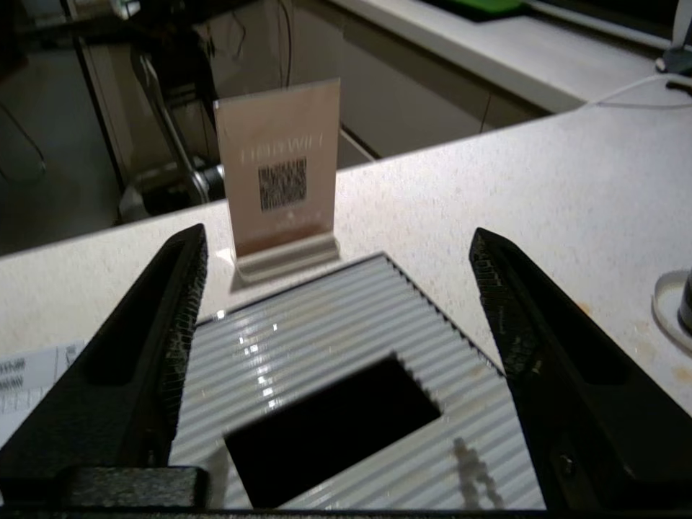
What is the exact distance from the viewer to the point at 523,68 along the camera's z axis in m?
0.835

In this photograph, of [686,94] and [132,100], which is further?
[132,100]

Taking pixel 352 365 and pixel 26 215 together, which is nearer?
pixel 352 365

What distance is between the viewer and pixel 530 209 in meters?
0.524

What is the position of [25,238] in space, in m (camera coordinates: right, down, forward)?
(-1.113, -0.075, 1.525)

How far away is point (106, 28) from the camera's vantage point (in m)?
1.070

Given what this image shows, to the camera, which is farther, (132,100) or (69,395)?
(132,100)

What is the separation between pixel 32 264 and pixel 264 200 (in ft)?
0.769

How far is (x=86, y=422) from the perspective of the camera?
0.068 m

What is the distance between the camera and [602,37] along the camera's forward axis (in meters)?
0.952

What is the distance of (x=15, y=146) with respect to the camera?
1.342m

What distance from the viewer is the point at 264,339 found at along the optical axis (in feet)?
0.597

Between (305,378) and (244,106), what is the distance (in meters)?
0.232

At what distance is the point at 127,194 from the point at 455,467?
158.9cm

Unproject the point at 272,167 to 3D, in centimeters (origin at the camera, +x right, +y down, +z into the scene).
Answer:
(-6.0, -7.5, 37.9)

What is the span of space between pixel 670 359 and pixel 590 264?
0.353 feet

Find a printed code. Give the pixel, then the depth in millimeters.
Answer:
(280, 177), 390 millimeters

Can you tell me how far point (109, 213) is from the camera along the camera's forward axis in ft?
5.443
